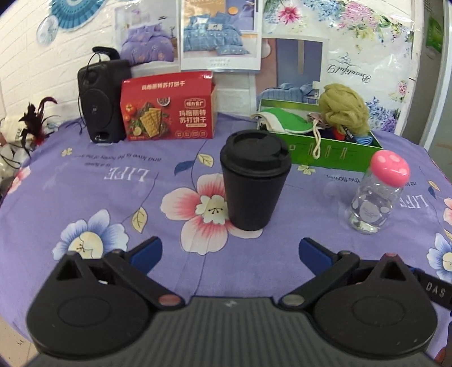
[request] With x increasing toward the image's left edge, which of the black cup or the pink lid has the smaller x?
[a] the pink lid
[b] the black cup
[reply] a
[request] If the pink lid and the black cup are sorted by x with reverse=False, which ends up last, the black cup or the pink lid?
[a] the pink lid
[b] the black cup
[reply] a
